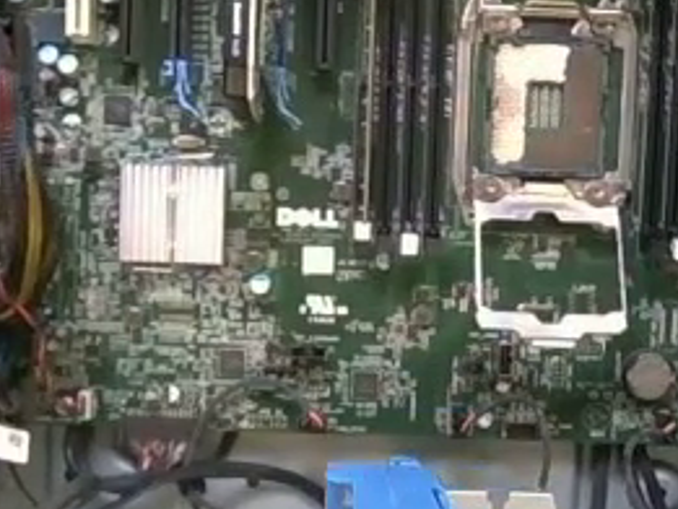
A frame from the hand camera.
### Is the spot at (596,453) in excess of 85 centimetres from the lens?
no

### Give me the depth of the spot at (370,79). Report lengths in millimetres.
about 455 millimetres

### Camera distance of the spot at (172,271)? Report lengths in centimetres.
about 45.2 centimetres

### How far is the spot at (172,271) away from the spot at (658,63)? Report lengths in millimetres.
about 228 millimetres

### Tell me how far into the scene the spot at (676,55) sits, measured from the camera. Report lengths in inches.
about 18.1 inches

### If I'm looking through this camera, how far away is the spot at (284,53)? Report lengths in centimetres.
about 45.4 centimetres

